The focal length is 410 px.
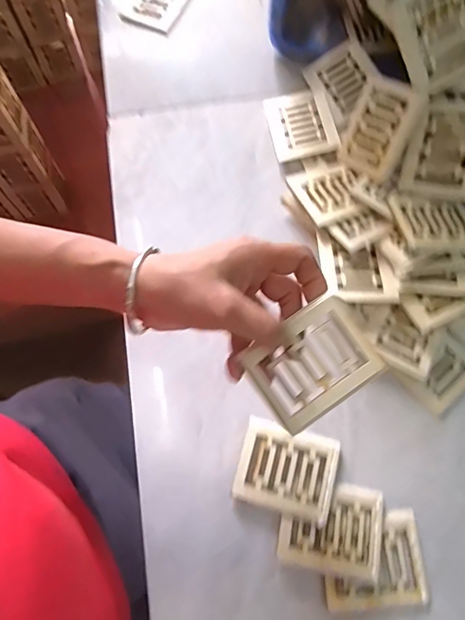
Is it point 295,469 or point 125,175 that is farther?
point 125,175

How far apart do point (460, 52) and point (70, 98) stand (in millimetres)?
664

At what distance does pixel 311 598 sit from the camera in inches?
12.79

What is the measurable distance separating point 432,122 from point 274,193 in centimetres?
15.9

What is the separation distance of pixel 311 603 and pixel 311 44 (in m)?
0.549

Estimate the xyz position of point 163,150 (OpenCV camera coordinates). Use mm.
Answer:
(-75, -175, 454)

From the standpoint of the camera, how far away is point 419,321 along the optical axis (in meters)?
0.367

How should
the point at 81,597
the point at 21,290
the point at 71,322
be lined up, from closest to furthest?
the point at 81,597 → the point at 21,290 → the point at 71,322

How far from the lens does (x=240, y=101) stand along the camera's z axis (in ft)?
1.571

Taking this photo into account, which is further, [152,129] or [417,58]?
[152,129]

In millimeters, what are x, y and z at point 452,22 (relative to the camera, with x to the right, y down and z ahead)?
(184, -240, 346)

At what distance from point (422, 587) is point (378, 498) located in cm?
7.1

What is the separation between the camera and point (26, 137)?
1.805ft

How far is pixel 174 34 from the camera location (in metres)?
0.498

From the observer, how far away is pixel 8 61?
0.717 meters

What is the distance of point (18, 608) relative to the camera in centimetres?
19.9

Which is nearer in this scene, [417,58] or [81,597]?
[81,597]

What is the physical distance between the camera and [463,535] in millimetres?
352

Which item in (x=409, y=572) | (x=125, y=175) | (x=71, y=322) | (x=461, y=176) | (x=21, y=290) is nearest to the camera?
(x=21, y=290)

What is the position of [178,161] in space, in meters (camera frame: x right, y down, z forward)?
(-0.059, -0.161, 0.450)

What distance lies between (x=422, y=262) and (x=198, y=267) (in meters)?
0.227

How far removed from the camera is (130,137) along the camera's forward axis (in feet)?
1.485

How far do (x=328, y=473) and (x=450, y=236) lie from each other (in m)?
0.238
